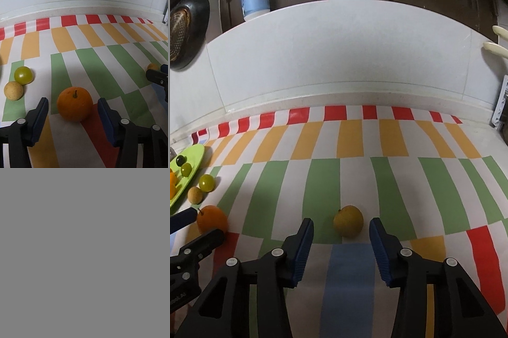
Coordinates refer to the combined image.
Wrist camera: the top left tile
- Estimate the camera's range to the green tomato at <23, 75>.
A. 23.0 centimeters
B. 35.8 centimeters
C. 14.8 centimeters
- C
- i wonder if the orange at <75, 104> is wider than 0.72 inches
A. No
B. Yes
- B
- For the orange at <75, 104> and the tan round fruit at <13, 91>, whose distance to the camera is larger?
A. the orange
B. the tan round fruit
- B
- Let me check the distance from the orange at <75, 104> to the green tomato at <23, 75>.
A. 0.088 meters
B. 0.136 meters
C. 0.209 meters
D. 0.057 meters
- A
